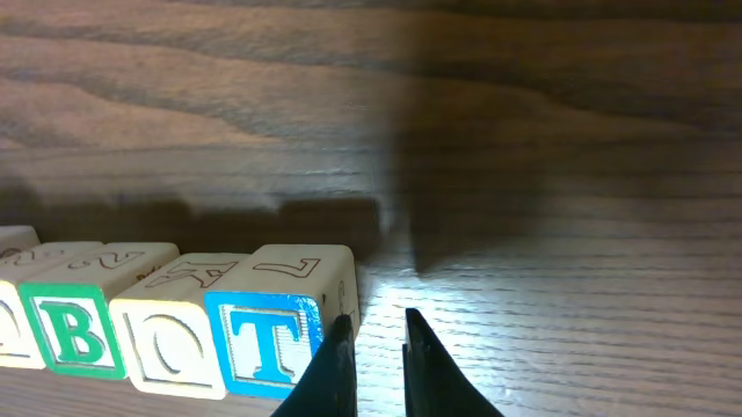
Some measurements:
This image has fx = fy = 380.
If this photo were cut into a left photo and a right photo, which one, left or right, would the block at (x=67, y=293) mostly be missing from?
right
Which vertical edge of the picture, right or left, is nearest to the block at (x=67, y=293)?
left
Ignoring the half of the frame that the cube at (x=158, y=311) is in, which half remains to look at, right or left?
right
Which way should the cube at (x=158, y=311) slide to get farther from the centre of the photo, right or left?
left
